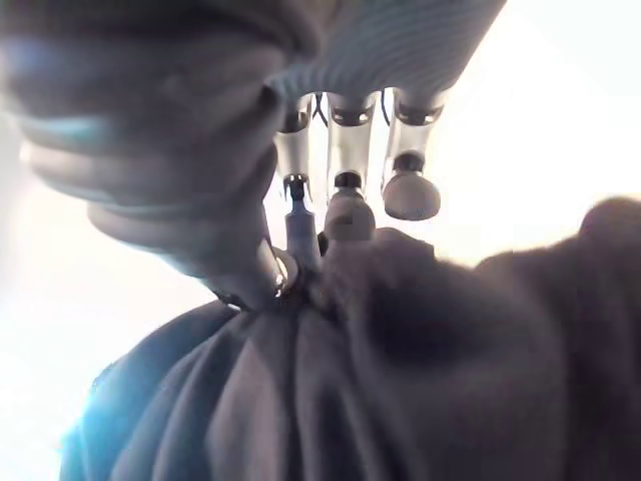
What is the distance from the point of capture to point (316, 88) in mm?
90

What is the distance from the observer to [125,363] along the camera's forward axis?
3.84 inches

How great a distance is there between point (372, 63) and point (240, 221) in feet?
0.170

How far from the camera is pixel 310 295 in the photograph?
0.099 meters

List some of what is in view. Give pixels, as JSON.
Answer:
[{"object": "black cloth", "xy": [401, 402]}]

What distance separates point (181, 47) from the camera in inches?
1.81

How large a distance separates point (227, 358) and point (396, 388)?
0.156 ft

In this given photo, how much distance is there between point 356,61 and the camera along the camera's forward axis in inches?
3.13

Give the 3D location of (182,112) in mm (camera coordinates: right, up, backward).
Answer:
(-20, 24, -53)

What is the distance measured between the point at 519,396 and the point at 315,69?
90 millimetres

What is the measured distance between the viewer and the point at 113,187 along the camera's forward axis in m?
0.061

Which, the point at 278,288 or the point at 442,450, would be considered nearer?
the point at 442,450

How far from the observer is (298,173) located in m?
0.146

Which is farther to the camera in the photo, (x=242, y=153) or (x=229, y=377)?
(x=229, y=377)

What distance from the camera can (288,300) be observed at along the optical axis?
101 mm

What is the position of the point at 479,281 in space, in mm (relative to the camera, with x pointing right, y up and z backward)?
(46, -7, -84)

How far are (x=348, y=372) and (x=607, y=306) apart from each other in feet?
0.203

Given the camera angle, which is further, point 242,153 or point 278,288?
point 278,288
